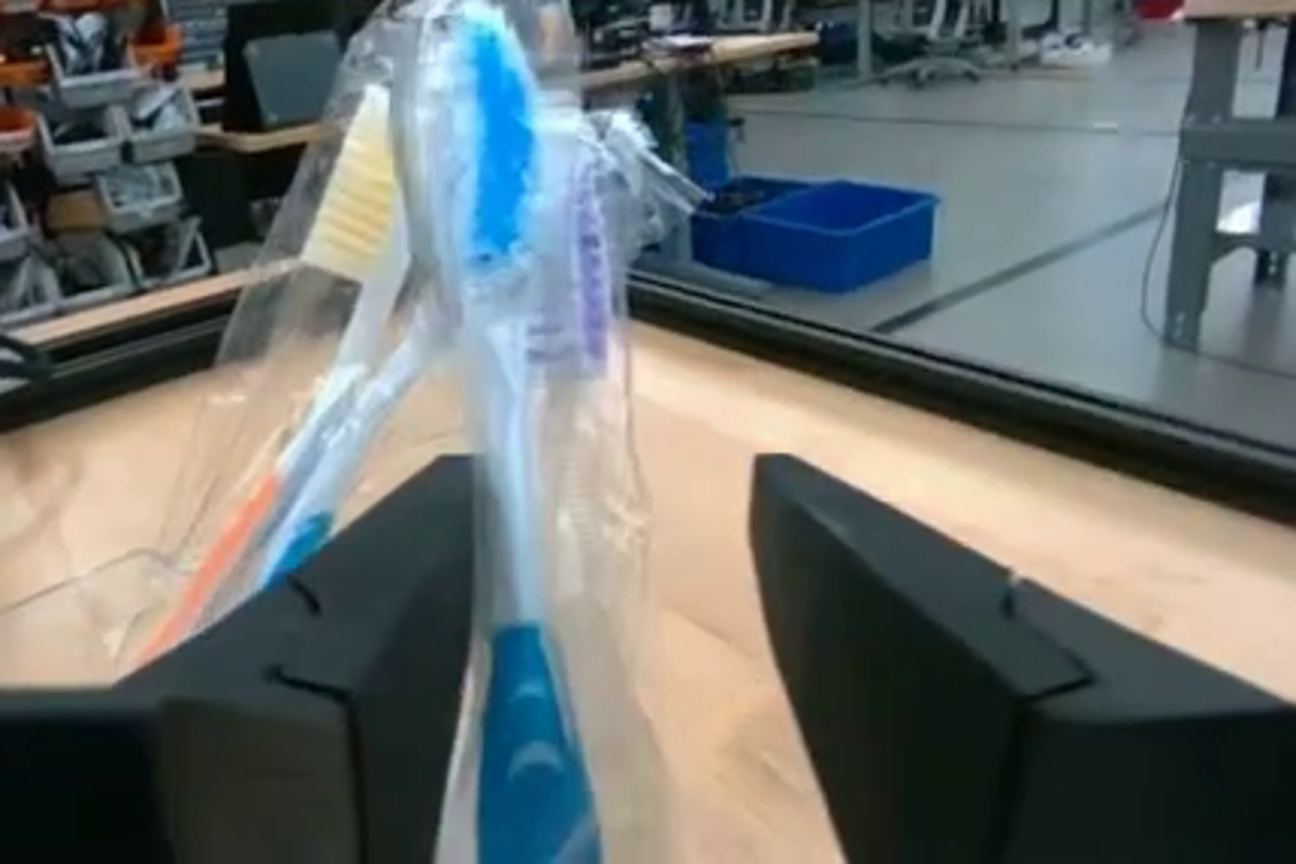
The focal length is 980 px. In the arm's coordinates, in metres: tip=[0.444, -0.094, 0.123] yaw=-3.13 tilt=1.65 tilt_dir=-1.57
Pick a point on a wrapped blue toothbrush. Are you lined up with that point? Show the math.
Wrapped blue toothbrush: pixel (512, 382)
Where the gripper would land if lowered vertically: (611, 488)
Error right in the image: about -0.009 m
Error up in the image: about 0.000 m
Image right, in the arm's axes = (cos(yaw), sin(yaw)) = (cos(-3.13), sin(-3.13)) = (-1.000, -0.012)
Image up, in the arm's axes = (-sin(yaw), cos(yaw)) = (0.012, -1.000)
Move = error right * image right + error up * image up = -0.009 * (-1.000, -0.012) + 0.000 * (0.012, -1.000) = (0.009, 0.000) m
New position = tip + move = (0.444, -0.094) + (0.009, 0.000) = (0.453, -0.094) m
Distance to move = sqrt(0.009^2 + 0.000^2) = 0.009 m
Lined up (within 0.02 m)? 0.009 < 0.02, so yes
